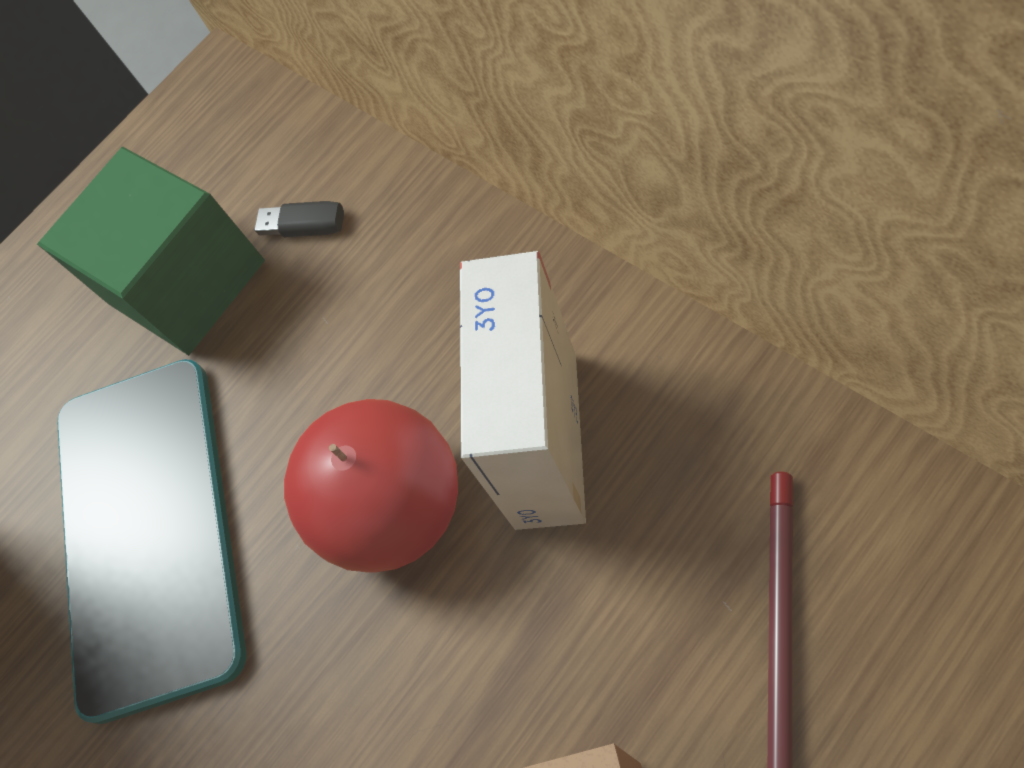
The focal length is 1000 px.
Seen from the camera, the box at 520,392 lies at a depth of 0.309 m.
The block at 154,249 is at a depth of 0.398 m.
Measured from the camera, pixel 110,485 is 0.412 m away.
